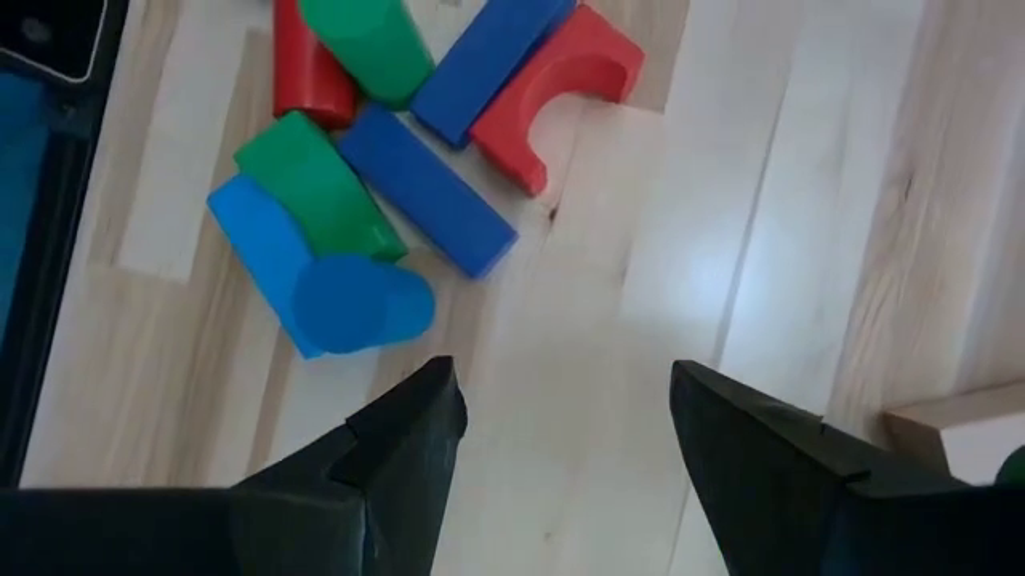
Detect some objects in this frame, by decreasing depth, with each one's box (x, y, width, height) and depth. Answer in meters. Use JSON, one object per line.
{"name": "black tray", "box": [0, 0, 128, 486], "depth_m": 0.218}
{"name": "blue rectangular block", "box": [208, 174, 114, 184], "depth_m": 0.200}
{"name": "blue rectangular block", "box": [338, 104, 179, 174], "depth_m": 0.197}
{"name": "blue rectangular block", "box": [410, 0, 167, 149], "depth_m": 0.195}
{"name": "green block", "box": [235, 112, 172, 150], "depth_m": 0.193}
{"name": "red cylinder block", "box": [274, 0, 85, 131], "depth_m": 0.188}
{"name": "red arch block", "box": [471, 5, 174, 192], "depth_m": 0.178}
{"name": "wooden box", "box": [882, 382, 143, 103], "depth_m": 0.169}
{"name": "green block", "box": [299, 0, 135, 109], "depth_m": 0.161}

